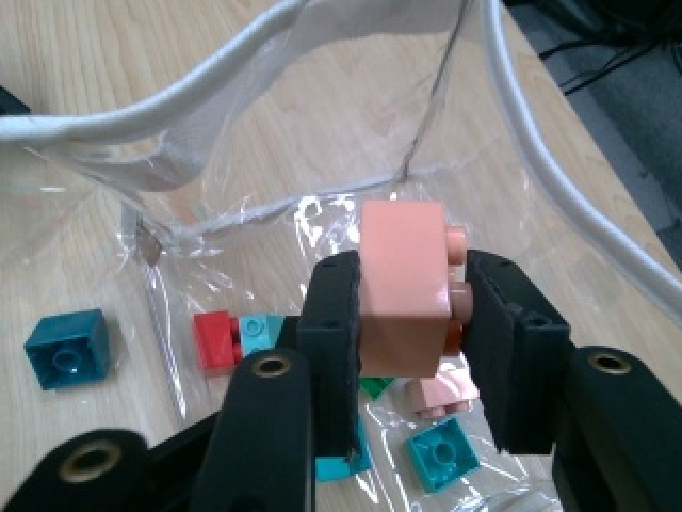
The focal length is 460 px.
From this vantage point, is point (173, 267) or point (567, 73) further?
point (567, 73)

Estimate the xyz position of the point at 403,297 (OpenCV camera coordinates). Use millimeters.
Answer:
(13, 8, 94)

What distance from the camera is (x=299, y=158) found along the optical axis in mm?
353

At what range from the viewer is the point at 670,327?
335 millimetres

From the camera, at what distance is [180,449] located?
0.064m

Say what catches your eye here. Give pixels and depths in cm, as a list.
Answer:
- pink brick (406, 282): 9.6 cm

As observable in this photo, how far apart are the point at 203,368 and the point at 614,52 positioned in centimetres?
162.2

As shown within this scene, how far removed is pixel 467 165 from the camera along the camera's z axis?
369 mm

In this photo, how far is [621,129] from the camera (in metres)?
1.272

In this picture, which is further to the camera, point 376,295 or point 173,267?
point 173,267

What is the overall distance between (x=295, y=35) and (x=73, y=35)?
27.7cm

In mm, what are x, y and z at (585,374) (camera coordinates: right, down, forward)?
(35, 17, 65)

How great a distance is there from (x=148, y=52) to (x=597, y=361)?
402 millimetres

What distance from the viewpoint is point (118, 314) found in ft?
0.964

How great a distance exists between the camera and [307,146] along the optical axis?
1.173 feet

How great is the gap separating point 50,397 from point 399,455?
204 millimetres

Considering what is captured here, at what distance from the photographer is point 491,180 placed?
1.200 feet

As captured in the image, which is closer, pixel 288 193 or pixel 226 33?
pixel 288 193
